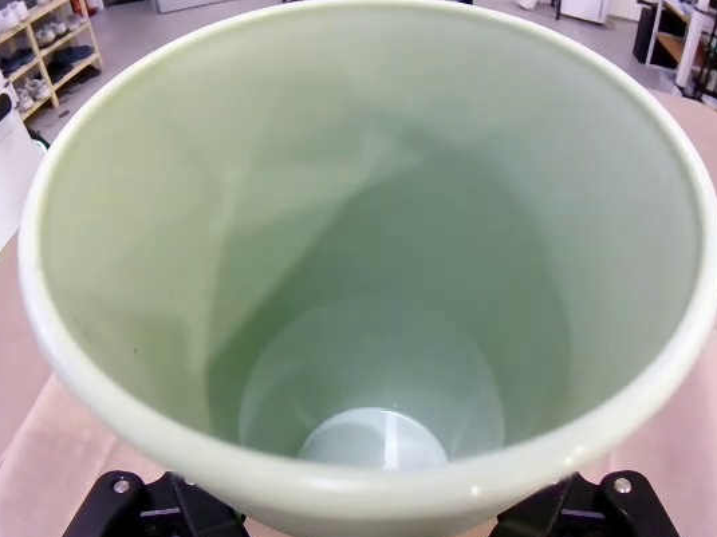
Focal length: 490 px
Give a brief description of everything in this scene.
A large, round, pale green container with a smooth rim fills most of the view, and the camera looks down into it. Two black gripper parts show at the bottom edge, over a pale pink surface. Behind it is a room with a grey floor and a wooden rack of shoes at the upper left.

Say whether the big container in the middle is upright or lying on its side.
The container is upright, with its open top facing the camera.

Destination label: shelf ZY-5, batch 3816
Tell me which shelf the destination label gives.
Shelf ZY-5

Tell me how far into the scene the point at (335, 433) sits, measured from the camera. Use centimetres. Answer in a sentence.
Its depth is about 16.7 centimetres.

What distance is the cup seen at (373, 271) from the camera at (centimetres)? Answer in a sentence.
It's 14.1 centimetres away.

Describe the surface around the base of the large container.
It is a plain, pale pink surface.

